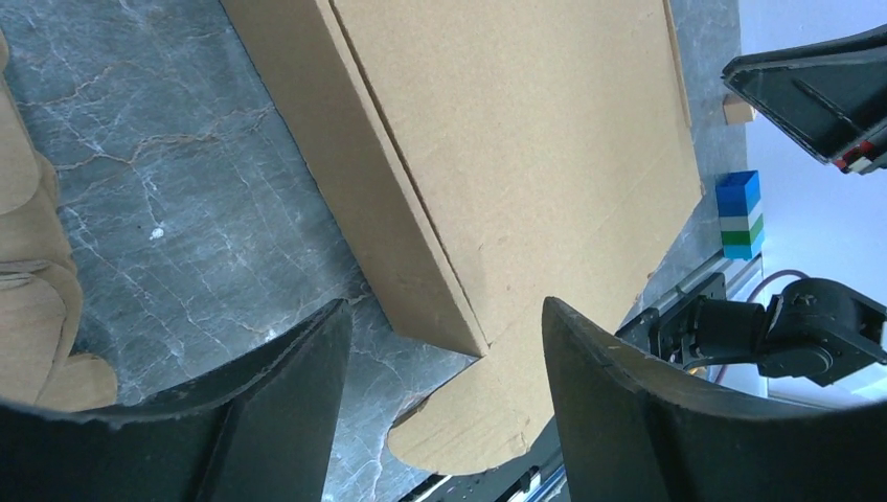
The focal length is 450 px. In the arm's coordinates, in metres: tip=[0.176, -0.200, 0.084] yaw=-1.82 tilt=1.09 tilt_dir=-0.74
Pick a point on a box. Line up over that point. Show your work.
Box: pixel (484, 115)
Spot straight below the gripper: (333, 296)
Offset right in the picture ≈ 0.033 m
Offset up in the picture ≈ 0.074 m
Picture right, in the arm's axes = (cos(yaw), sin(yaw)) = (cos(-1.82), sin(-1.82)) = (-0.247, -0.969)
Picture up, in the arm's axes = (-sin(yaw), cos(yaw)) = (0.969, -0.247)
Move = offset right × picture right + offset up × picture up = 0.033 × (-0.247, -0.969) + 0.074 × (0.969, -0.247) = (0.064, -0.050) m
Goal = tip + move = (0.176, -0.200) + (0.064, -0.050) = (0.240, -0.250) m
Length of the move = √(0.064² + (-0.050)²) = 0.081 m
Lined up before the move (within 0.02 m)? 0.081 ≥ 0.02, so no
